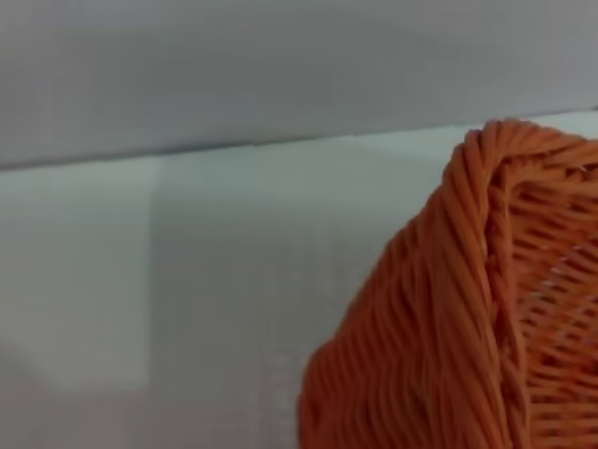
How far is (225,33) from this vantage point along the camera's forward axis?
27.4 cm

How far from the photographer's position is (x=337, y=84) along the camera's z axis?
1.087 ft

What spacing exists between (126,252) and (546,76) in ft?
0.586

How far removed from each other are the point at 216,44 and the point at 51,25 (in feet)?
0.175

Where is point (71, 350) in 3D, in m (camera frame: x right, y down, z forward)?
(-0.073, 0.041, 0.308)

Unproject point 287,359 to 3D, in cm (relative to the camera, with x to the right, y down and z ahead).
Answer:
(-0.4, 4.7, 33.7)

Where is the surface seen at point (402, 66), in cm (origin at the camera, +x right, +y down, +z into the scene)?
(3.6, -5.4, 33.1)

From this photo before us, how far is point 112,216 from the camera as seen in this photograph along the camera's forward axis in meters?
0.329

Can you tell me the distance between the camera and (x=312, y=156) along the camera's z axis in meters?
0.371

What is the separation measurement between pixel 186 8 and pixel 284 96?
80mm

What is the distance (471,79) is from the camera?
0.361 m

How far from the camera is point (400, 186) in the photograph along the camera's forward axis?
15.04 inches

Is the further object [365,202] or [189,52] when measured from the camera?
[365,202]

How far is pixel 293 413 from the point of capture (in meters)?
0.331

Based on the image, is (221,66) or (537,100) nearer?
(221,66)

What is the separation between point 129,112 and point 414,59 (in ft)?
0.324

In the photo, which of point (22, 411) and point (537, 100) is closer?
point (22, 411)

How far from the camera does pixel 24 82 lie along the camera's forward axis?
10.57 inches

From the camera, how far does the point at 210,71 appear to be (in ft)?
0.967

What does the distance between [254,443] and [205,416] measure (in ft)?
0.061

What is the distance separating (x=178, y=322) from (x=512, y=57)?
0.153 m
